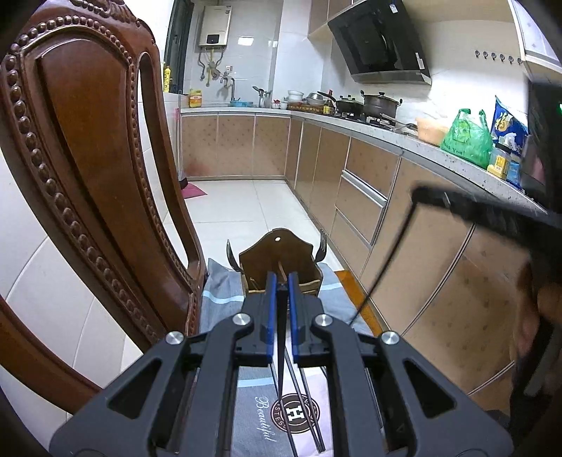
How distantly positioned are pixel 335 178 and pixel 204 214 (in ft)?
3.33

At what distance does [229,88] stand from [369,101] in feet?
5.67

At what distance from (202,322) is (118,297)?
0.27 meters

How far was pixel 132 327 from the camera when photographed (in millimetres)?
169

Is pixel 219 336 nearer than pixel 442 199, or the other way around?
pixel 219 336

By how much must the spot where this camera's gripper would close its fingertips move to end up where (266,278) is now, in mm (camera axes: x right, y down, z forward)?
(-30, 72, 278)

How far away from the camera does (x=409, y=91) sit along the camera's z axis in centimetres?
113.4

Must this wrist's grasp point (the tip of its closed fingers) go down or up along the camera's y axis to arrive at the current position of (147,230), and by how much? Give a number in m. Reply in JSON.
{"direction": "up", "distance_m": 0.025}

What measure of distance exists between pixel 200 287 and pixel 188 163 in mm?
2020

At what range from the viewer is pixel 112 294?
0.15 meters

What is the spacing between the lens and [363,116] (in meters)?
1.28

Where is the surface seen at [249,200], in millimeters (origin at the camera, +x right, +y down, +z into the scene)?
(-286, -205, 1923)

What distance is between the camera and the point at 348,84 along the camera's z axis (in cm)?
182.5

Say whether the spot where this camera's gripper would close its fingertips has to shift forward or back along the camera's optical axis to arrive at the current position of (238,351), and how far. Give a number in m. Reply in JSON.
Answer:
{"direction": "back", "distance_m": 0.068}

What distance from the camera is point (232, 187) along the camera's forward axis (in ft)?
6.99

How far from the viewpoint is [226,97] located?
2.20m

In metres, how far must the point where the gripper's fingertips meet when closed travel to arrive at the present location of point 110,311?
0.18

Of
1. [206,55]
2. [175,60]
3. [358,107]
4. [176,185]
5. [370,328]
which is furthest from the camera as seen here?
[206,55]

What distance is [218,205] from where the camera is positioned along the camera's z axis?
1784 millimetres

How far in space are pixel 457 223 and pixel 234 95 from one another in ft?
8.27

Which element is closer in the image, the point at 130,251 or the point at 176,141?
the point at 130,251

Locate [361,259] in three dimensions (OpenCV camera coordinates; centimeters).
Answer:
(41.0, 18.5, 104.2)

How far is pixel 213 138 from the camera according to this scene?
2.00m

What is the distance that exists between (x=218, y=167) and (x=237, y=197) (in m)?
0.51

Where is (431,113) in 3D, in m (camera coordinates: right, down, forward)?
(0.958, -0.702, 0.998)

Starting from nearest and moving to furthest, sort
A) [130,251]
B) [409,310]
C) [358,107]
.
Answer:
[130,251], [409,310], [358,107]

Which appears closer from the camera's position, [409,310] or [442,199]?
[442,199]
